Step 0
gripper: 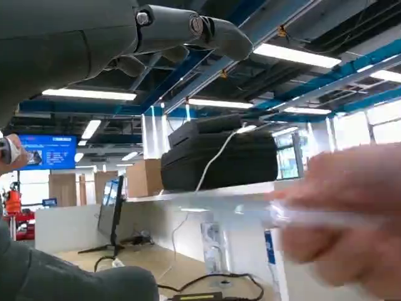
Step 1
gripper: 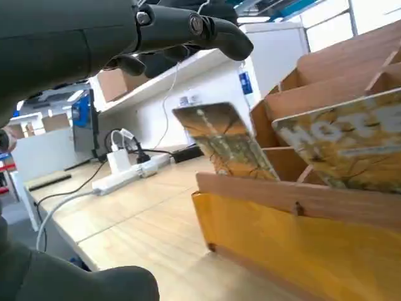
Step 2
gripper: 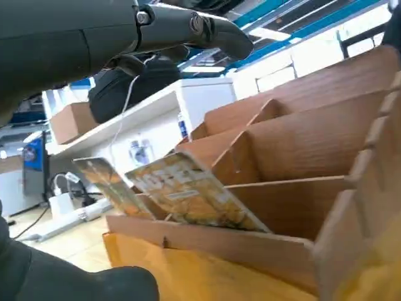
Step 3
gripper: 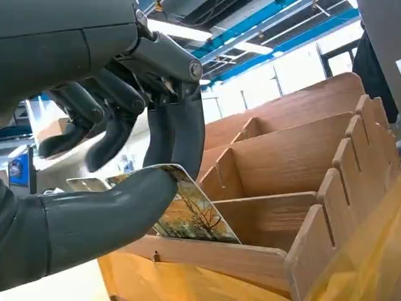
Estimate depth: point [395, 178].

19 cm from the camera.

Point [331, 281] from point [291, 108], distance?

Estimated: 16 cm.

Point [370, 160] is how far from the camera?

16 cm, roughly.

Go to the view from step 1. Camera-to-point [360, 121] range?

Estimated at 9 cm.

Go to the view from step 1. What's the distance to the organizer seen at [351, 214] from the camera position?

It's 12 cm away.

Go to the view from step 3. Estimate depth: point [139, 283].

Depth: 20 cm.

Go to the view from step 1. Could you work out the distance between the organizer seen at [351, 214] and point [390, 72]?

11 cm or so.

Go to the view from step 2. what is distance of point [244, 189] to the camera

I'd estimate 15 cm.

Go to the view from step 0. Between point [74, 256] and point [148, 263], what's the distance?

They're about 40 cm apart.

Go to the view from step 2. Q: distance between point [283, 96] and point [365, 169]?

Looks like 14 cm.

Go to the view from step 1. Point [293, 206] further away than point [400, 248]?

Yes.

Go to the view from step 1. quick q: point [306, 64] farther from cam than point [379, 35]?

Yes.

